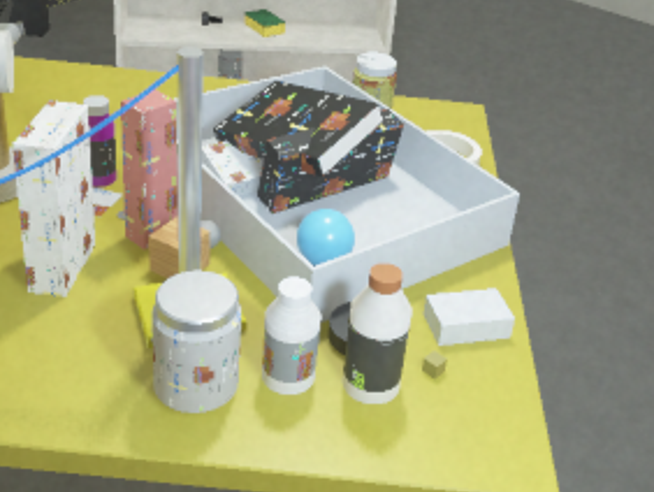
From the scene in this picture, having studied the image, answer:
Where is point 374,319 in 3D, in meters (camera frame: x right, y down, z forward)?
(0.043, 0.065, 0.814)

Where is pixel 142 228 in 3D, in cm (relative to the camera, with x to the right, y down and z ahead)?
(-20.8, -2.0, 101.9)

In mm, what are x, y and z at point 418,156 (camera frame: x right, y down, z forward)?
(122, -119, 1187)

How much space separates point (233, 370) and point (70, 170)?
26.8 centimetres

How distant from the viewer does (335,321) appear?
3.053 feet

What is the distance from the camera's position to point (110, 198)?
111.4cm

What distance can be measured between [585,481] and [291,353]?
1220 millimetres

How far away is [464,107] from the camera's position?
4.606 ft

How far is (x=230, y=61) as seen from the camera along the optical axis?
255.5cm

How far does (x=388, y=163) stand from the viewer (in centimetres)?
118.2

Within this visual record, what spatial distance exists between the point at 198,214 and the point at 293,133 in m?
0.252

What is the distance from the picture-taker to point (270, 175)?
108.4 cm

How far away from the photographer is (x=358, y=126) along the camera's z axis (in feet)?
3.582

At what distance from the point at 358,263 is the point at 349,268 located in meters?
0.012

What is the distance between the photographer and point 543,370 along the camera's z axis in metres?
2.116

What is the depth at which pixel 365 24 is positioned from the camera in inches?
102.42
